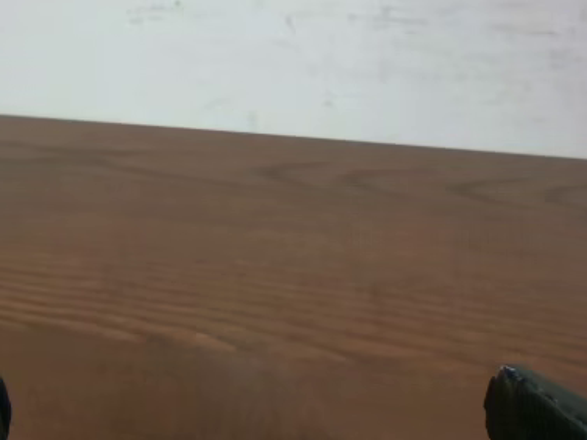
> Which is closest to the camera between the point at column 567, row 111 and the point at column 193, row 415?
The point at column 193, row 415.
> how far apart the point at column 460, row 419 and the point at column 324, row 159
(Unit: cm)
Approx. 32.6 centimeters.
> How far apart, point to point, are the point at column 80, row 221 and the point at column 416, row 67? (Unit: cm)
Approx. 37.6 centimeters.
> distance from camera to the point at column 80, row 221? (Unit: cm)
Approx. 42.8 centimeters.
